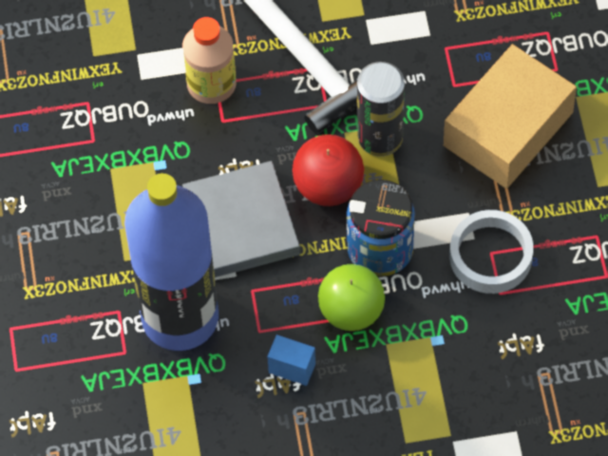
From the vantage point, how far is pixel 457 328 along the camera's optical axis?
3046 mm

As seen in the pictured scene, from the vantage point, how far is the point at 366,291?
9.832ft

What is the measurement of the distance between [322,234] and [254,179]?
101mm

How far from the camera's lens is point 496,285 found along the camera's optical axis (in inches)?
119.96

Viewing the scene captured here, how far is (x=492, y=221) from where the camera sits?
10.144 ft

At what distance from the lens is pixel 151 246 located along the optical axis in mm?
2827

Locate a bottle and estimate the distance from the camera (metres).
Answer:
[172, 264], 2.847 metres

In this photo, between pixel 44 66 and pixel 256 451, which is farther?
pixel 44 66

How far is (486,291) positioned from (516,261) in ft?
0.174

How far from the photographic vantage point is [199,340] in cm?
303.2

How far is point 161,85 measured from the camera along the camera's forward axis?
10.492 feet

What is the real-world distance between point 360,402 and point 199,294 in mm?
227

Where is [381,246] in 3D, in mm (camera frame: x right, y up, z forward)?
(86, -21, 3004)

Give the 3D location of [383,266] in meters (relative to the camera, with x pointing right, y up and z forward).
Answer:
(0.090, -0.043, 3.049)

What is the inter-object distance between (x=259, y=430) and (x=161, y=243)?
28.8 centimetres

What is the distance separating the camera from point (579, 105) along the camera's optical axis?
3.174 metres

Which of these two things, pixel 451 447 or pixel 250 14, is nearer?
pixel 451 447

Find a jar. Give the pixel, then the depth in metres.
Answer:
(381, 227), 2.987 metres
